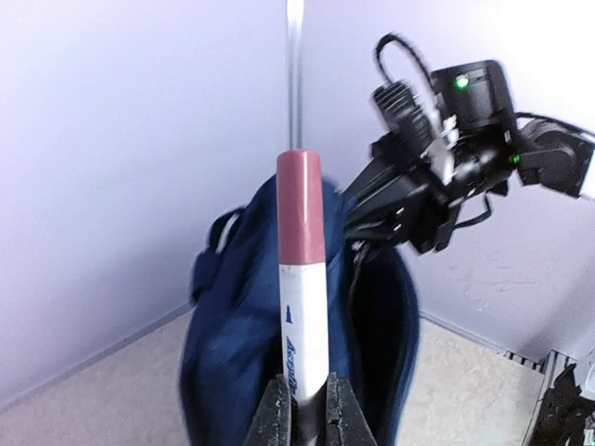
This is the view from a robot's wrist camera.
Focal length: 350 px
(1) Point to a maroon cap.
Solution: (x=300, y=211)
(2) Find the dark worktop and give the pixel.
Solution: not visible
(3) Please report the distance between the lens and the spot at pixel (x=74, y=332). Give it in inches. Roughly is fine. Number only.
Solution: 22
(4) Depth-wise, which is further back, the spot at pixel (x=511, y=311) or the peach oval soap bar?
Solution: not in this picture
